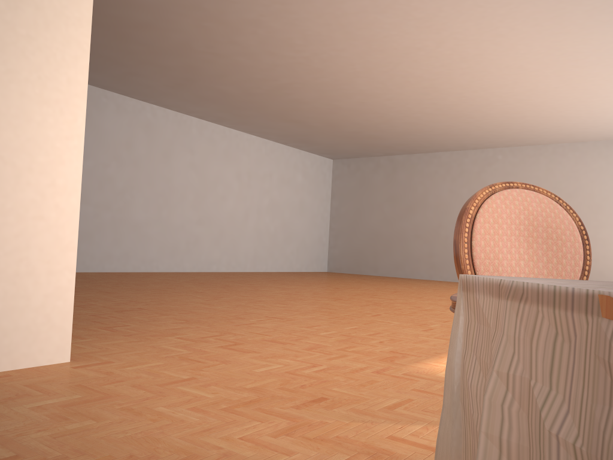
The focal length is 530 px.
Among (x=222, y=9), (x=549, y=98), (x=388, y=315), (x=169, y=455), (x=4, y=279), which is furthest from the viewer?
(x=549, y=98)

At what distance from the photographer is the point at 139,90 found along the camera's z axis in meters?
11.5

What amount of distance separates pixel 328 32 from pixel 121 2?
2.96 meters

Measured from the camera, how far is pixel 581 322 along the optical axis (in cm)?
59

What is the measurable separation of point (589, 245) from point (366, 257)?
1654 cm

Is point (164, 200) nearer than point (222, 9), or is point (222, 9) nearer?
point (222, 9)

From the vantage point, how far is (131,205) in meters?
12.3

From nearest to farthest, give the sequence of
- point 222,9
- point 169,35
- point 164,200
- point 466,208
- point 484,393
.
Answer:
point 484,393, point 466,208, point 222,9, point 169,35, point 164,200

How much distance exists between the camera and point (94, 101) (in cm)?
1145

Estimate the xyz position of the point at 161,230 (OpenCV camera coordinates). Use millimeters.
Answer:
(-3535, -151, 12979)

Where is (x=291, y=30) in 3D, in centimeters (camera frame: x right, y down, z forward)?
(-23, -310, 800)

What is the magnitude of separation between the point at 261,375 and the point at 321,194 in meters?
15.7

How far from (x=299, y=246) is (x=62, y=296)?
47.7ft

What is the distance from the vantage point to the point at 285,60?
30.3ft

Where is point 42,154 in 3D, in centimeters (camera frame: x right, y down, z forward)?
(-143, -44, 288)

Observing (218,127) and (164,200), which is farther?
(218,127)

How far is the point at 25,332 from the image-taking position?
2.83m

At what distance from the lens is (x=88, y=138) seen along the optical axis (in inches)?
447

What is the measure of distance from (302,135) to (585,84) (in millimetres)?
7619

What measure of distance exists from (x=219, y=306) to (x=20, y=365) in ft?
11.2

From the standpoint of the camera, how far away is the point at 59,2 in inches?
115

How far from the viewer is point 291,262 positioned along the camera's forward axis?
56.4ft
